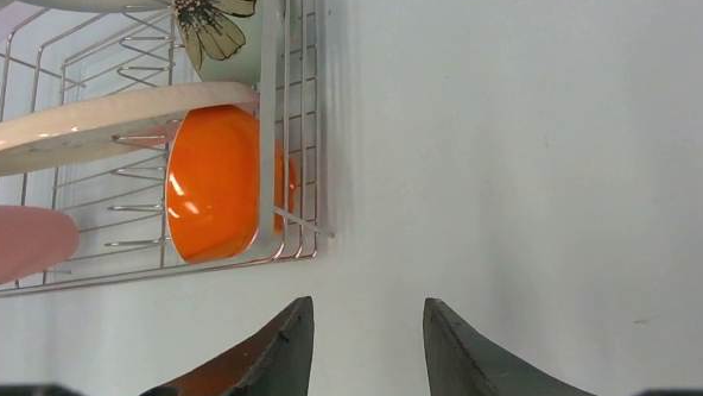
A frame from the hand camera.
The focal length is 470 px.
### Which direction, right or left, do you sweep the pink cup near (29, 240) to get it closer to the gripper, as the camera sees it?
right

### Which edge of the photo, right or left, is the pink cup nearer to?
left

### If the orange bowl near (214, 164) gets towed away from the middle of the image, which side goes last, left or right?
right

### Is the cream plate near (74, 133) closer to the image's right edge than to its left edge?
no

